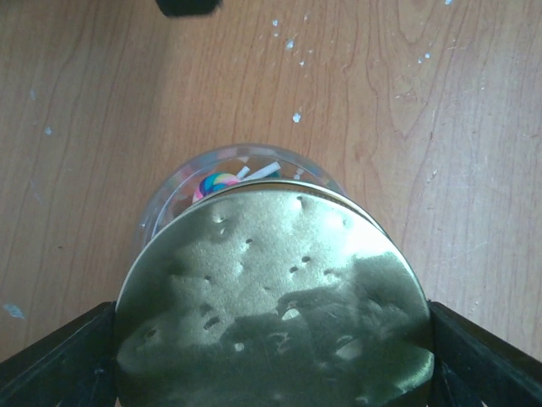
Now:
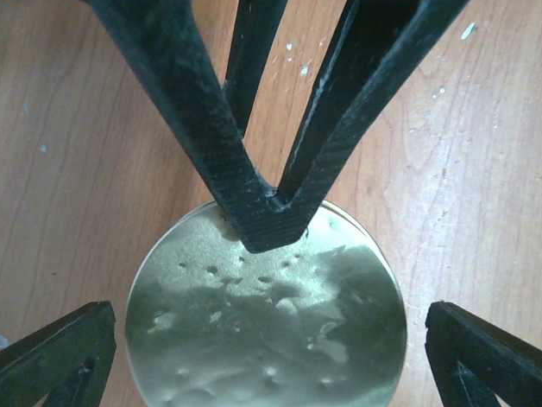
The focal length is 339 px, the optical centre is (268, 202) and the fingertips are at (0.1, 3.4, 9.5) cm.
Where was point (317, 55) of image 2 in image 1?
[302, 29]
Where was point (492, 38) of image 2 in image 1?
[476, 1]
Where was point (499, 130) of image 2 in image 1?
[486, 92]
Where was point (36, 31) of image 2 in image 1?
[40, 23]
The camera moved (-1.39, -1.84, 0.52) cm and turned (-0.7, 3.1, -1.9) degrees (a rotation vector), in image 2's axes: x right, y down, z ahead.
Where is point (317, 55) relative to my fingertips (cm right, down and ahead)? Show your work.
Match in image 1: (302, 29)
Lens distortion: small
Corrected for the turn = (302, 29) rotated by (0.7, -3.1, 1.9) degrees = (290, 25)
Disparity in y = 25 - 55 = -30 px
Pixels from centre = 25 - 202 = -177 px
Depth = (focal length * move down - pixels from centre * move ahead) / disparity = (339 * (-1.84) - (-177) * 0.52) / (-30) = (-623.76 - (-92.04)) / (-30) = -531.72 / (-30) = 17.7 cm
Right of the camera = (x - centre x) * depth / focal length = (317 - 268) * 17.7 / 339 = 2.6 cm
Down from the camera = (y - centre y) * depth / focal length = (55 - 202) * 17.7 / 339 = -7.7 cm
From the fingertips = (right, down, depth) - fingertips = (2.6, -7.7, 17.7) - (0.1, 3.4, 9.5) = (2.5, -11.1, 8.2) cm
Between the fingers? no
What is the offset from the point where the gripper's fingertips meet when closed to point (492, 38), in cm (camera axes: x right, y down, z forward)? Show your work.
Match in image 1: (476, 1)
Lens distortion: small
Corrected for the turn = (476, 1) rotated by (0.7, -3.1, 1.9) degrees = (459, 8)
Disparity in x = 459 - 492 = -33 px
Pixels from centre = 459 - 268 = 191 px
Depth = (focal length * move right - pixels from centre * move ahead) / disparity = (339 * (-1.39) - 191 * 0.52) / (-33) = (-471.21 - 99.32) / (-33) = -570.53 / (-33) = 17.3 cm
Right of the camera: about 11.6 cm
Down from the camera: about -8.5 cm
From the fingertips = (right, down, depth) - fingertips = (11.6, -8.5, 17.3) - (0.1, 3.4, 9.5) = (11.5, -11.9, 7.8) cm
Between the fingers? no
